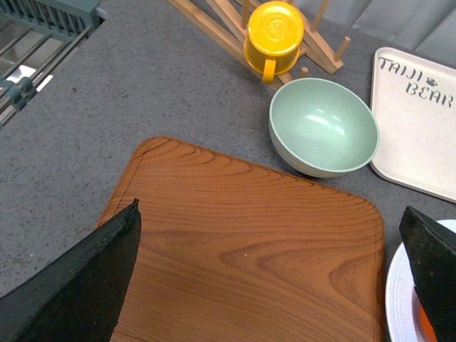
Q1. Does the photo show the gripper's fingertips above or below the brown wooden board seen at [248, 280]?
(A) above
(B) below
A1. (A) above

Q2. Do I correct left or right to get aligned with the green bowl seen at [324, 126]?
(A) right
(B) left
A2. (A) right

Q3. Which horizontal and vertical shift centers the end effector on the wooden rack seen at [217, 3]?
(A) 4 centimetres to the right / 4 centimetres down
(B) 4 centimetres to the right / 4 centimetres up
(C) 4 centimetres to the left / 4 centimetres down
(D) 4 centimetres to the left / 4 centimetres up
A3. (D) 4 centimetres to the left / 4 centimetres up

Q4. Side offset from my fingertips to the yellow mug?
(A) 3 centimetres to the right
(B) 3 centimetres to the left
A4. (A) 3 centimetres to the right

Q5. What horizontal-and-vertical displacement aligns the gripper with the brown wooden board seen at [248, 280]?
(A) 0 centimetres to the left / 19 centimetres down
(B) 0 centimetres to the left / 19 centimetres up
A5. (A) 0 centimetres to the left / 19 centimetres down

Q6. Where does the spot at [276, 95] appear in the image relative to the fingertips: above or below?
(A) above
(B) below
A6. (A) above

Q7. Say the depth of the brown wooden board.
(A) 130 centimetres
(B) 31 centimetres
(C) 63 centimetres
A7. (B) 31 centimetres

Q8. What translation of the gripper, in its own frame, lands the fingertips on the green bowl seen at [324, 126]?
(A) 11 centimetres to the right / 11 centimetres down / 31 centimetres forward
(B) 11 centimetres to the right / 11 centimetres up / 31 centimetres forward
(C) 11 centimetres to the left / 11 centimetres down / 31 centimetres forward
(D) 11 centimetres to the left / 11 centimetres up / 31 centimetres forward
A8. (A) 11 centimetres to the right / 11 centimetres down / 31 centimetres forward

